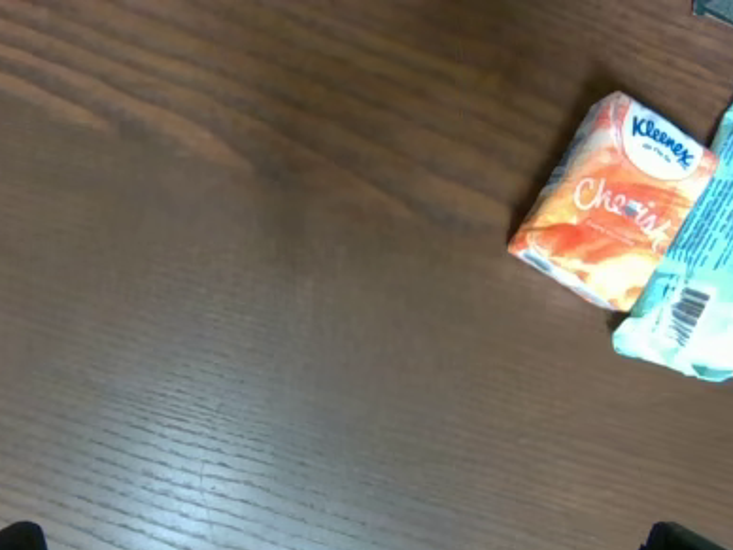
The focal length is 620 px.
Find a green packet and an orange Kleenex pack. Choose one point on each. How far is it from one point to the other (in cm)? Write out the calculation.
Green packet: pixel (726, 318), depth ≈ 24.8 cm
Orange Kleenex pack: pixel (622, 191), depth ≈ 24.1 cm
Offset in the image plane ≈ 6.8 cm
Depth offset = 24.8 - 24.1 = 0.7 cm
Distance = √(offset in the image plane² + depth offset²) = √(6.8² + 0.7²) = 6.8 cm
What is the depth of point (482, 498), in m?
0.282
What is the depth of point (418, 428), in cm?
27.6
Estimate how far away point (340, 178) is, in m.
0.263
